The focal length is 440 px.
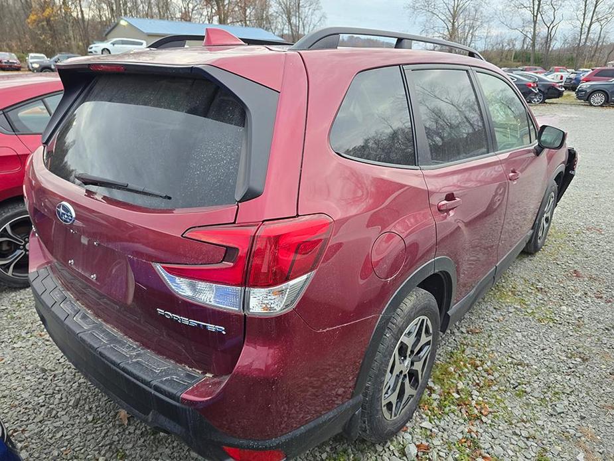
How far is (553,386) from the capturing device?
269 cm

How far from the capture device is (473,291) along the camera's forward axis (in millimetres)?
2795

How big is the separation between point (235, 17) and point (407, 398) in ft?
158

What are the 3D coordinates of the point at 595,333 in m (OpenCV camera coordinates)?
(2.14, 0.76, 3.25)

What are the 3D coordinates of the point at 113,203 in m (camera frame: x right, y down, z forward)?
(-0.74, -0.10, 1.67)

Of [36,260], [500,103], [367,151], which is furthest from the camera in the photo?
[500,103]

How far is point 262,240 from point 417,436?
1576 mm

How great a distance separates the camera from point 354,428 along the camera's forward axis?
194 cm

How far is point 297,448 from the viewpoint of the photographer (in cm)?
163

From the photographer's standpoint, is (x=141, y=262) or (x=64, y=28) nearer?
(x=141, y=262)

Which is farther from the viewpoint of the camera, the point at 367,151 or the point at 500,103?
the point at 500,103

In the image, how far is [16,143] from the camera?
11.4ft

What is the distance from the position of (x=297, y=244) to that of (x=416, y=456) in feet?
4.74

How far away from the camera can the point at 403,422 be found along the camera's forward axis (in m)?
2.27

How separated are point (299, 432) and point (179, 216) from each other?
2.95ft

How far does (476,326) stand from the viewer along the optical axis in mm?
3295

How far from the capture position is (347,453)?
217 cm

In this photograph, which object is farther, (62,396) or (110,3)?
(110,3)

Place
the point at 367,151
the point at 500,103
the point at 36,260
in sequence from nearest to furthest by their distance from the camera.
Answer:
1. the point at 367,151
2. the point at 36,260
3. the point at 500,103

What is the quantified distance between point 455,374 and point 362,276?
154cm

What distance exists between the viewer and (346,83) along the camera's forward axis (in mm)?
1774

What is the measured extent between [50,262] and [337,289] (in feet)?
5.01

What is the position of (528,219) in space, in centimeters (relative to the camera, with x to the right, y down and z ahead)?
(187, -9, 371)
